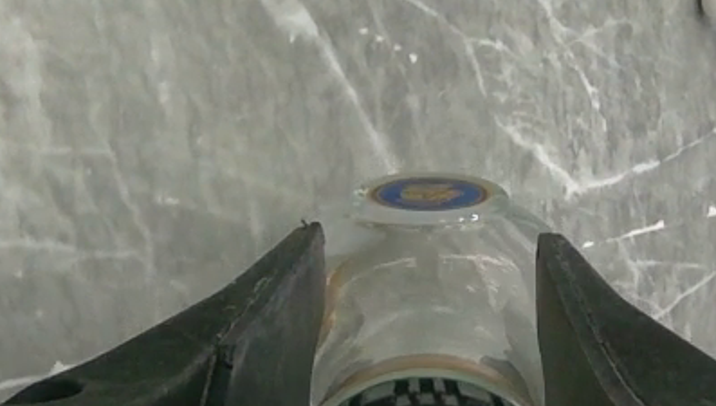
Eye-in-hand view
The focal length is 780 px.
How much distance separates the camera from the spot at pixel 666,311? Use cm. Estimated at 50 cm.
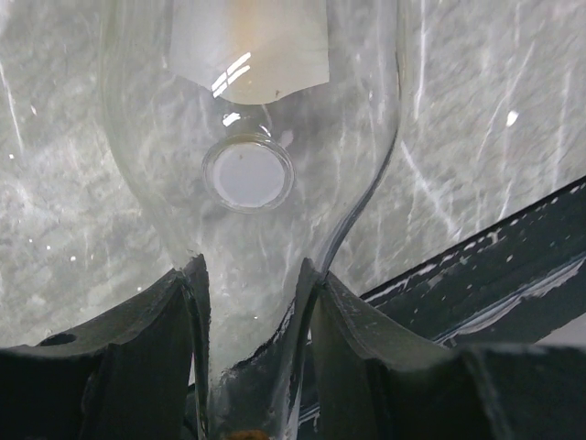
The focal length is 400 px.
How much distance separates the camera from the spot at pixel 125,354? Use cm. Estimated at 7 cm.
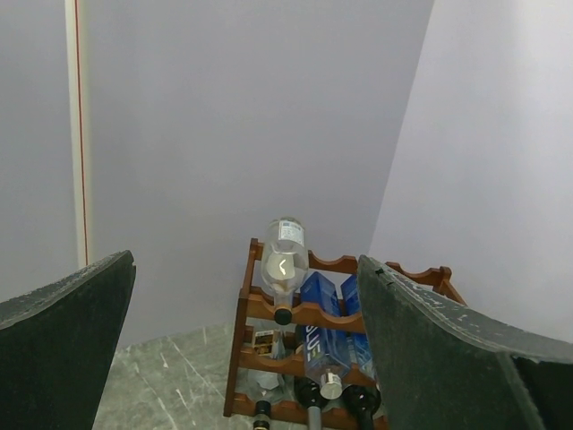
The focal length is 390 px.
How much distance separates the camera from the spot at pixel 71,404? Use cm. Estimated at 10 cm.
